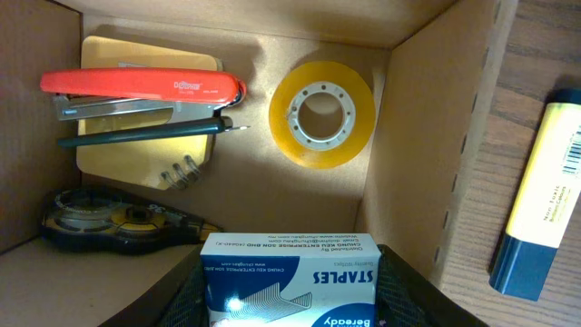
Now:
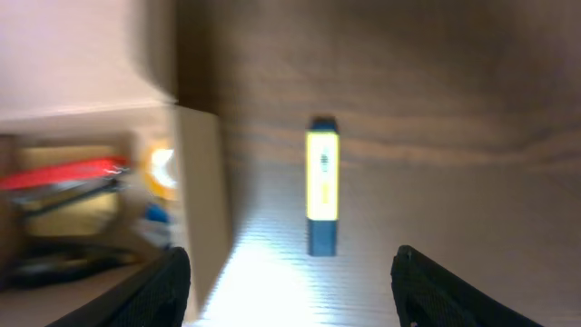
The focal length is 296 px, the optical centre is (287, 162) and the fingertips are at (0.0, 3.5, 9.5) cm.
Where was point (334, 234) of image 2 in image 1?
[547, 270]
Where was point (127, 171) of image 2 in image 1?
[238, 104]
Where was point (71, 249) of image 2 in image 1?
[130, 202]
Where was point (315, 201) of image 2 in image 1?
[528, 211]
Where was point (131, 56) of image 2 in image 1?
out of view
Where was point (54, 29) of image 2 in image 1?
out of view
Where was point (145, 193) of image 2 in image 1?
[252, 145]
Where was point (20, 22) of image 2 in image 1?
out of view
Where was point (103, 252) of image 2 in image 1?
[178, 219]
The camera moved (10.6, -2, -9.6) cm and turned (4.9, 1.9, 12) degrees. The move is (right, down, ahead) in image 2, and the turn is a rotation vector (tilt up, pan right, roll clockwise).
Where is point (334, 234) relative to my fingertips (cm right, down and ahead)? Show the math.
In image 1: (547, 270)
Lens distortion: small
Corrected for the turn = (547, 270) rotated by (-4.9, -1.9, -12) degrees = (556, 240)
Shift in x = 556 − 334 = 222 px
Pixels from centre = 556 − 287 = 269 px
Depth = (focal length × move right − pixels from centre × move ahead) / shift = (296 × 10.6 − 269 × (-9.6)) / 222 = (3137.6 − (-2582.4)) / 222 = 5720 / 222 = 25.8 cm
Right of the camera = (x − centre x) × depth / focal length = (334 − 287) × 25.8 / 296 = 4.1 cm
Down from the camera = (y − centre y) × depth / focal length = (234 − 162) × 25.8 / 296 = 6.3 cm
Offset = (right, down, depth) − fingertips = (4.1, 6.3, 25.8) − (0.0, 3.5, 9.5) = (4.1, 2.8, 16.3) cm
Between the fingers? no
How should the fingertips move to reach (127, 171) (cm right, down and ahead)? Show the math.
In image 1: (238, 104)
Lens distortion: small
Corrected for the turn = (238, 104) rotated by (-4.9, -1.9, -12) degrees = (220, 142)
Shift in x = 220 − 127 = 93 px
Pixels from centre = 220 − 287 = -67 px
Depth = (focal length × move right − pixels from centre × move ahead) / shift = (296 × 10.6 − (-67) × (-9.6)) / 93 = (3137.6 − 643.2) / 93 = 2494.4 / 93 = 26.8 cm
Right of the camera ≈ -14.6 cm
Down from the camera ≈ 0.8 cm
Offset = (right, down, depth) − fingertips = (-14.6, 0.8, 26.8) − (0.0, 3.5, 9.5) = (-14.6, -2.7, 17.3) cm
Between the fingers? no
